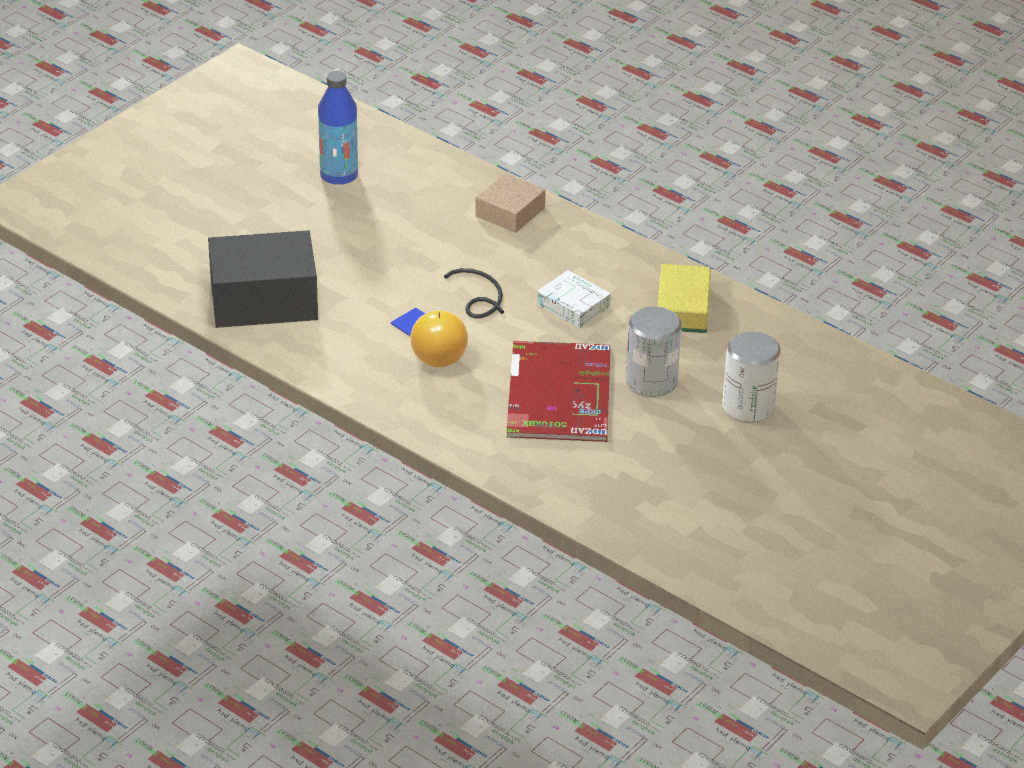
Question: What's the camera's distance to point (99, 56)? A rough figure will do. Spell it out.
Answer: Five hundred ninety-nine centimetres.

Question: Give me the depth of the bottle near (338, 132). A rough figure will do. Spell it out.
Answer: Four hundred twenty-nine centimetres.

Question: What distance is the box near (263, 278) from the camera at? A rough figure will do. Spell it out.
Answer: Four hundred three centimetres.

